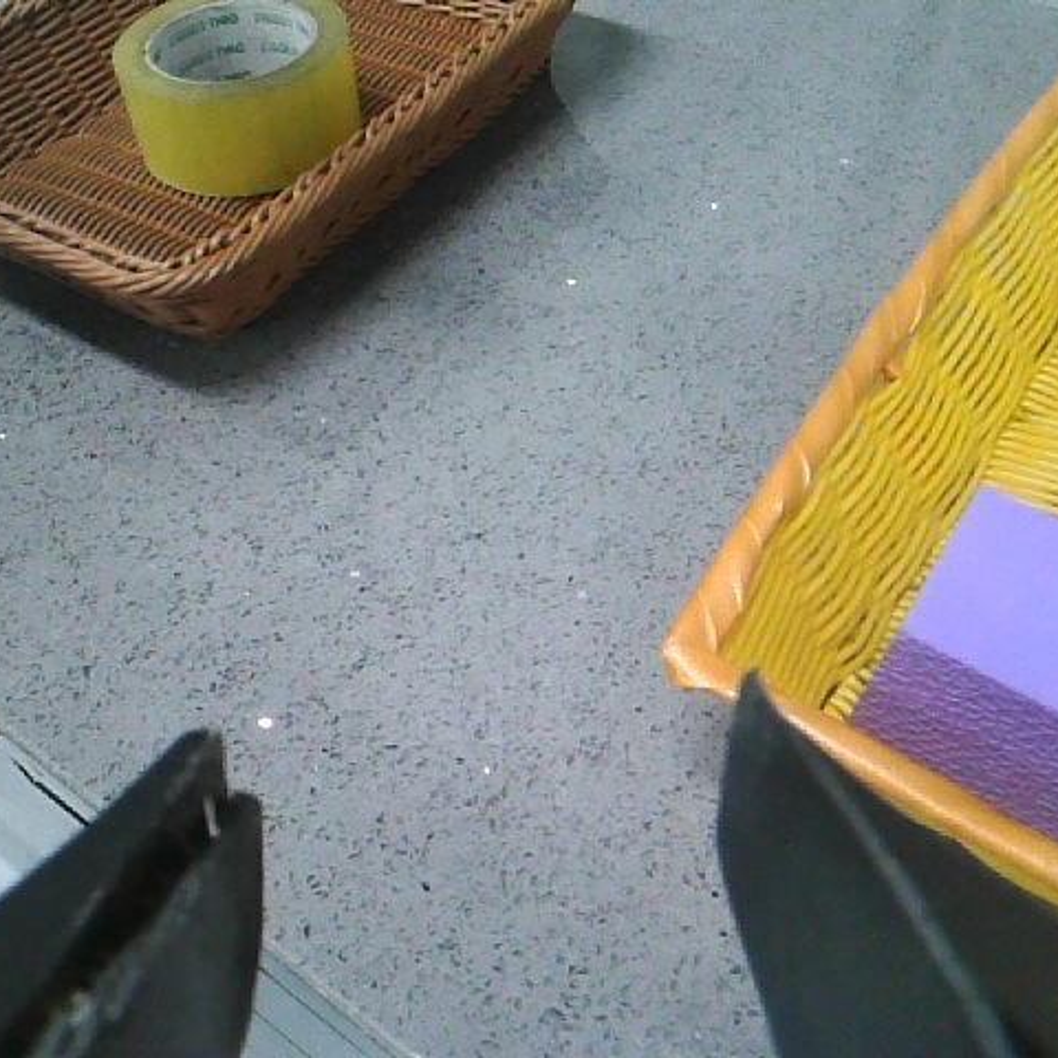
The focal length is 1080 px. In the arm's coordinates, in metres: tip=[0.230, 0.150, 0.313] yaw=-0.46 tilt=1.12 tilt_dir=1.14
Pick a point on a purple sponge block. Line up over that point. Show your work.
Purple sponge block: pixel (1023, 682)
Going straight down, the gripper lands: below the picture
Error right in the picture ≈ 0.121 m
Error up in the picture ≈ 0.090 m
Picture right, in the arm's axes = (cos(yaw), sin(yaw)) = (cos(-0.46), sin(-0.46)) = (0.896, -0.444)
Picture up, in the arm's axes = (-sin(yaw), cos(yaw)) = (0.444, 0.896)
Move = error right × picture right + error up × picture up = 0.121 × (0.896, -0.444) + 0.090 × (0.444, 0.896) = (0.148, 0.027) m
New position = tip + move = (0.230, 0.150) + (0.148, 0.027) = (0.378, 0.177) m
Length of the move = √(0.148² + 0.027²) = 0.150 m
Lined up before moving (within 0.02 m)? 0.150 ≥ 0.02, so no
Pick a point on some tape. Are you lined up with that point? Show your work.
Tape: pixel (239, 89)
Going straight down, the gripper lands: below the picture
Error right in the picture ≈ -0.108 m
Error up in the picture ≈ 0.404 m
Picture right, in the arm's axes = (cos(yaw), sin(yaw)) = (cos(-0.46), sin(-0.46)) = (0.896, -0.444)
Picture up, in the arm's axes = (-sin(yaw), cos(yaw)) = (0.444, 0.896)
Move = error right × picture right + error up × picture up = -0.108 × (0.896, -0.444) + 0.404 × (0.444, 0.896) = (0.083, 0.410) m
New position = tip + move = (0.230, 0.150) + (0.083, 0.410) = (0.313, 0.560) m
Length of the move = √(0.083² + 0.410²) = 0.418 m
Lined up (within 0.02 m)? 0.418 ≥ 0.02, so no
